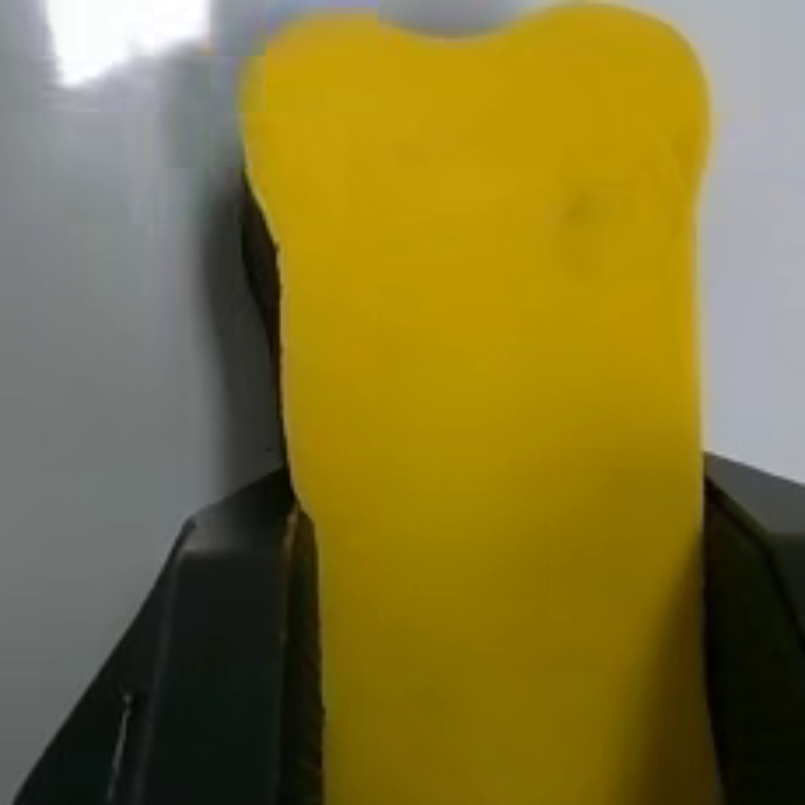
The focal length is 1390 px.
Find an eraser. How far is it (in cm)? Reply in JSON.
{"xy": [495, 533], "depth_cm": 8.7}
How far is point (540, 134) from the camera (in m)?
0.09
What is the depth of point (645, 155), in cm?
9.2
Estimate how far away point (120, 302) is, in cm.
11.0
